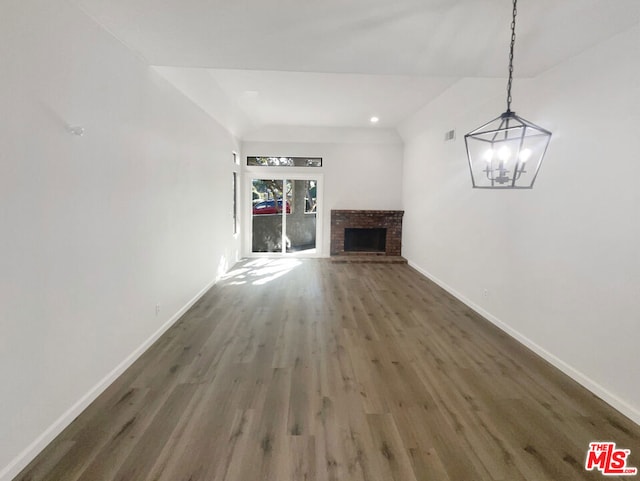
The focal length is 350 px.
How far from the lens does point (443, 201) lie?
582 centimetres

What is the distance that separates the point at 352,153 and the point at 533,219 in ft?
17.3

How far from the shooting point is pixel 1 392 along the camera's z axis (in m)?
1.69

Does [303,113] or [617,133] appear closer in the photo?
[617,133]

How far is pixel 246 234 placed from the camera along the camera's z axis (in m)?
8.21

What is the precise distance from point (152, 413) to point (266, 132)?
21.4ft

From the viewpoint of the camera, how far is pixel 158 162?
3.44m

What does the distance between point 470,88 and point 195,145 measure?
11.9 ft

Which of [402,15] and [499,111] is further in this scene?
[499,111]

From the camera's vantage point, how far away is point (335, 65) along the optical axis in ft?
10.2

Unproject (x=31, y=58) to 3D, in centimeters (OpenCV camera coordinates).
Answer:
(-153, -96, 183)

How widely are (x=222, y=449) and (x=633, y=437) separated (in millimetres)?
2514

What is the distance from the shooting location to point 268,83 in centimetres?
461

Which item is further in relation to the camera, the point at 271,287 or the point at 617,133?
the point at 271,287

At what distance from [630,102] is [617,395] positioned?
6.69 ft

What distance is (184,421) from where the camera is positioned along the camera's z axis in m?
2.25

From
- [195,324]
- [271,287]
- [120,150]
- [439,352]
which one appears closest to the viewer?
[120,150]

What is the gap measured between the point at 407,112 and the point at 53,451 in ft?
21.1

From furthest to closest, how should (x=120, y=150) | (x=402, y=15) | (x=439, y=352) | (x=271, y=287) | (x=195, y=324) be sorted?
(x=271, y=287) > (x=195, y=324) > (x=439, y=352) > (x=120, y=150) > (x=402, y=15)

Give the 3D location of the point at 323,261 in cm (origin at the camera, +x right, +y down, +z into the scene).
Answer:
(8, 47, 782)

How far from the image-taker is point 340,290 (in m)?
5.46

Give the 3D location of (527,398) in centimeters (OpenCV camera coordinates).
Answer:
(153, 116, 255)

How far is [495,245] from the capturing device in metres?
4.10
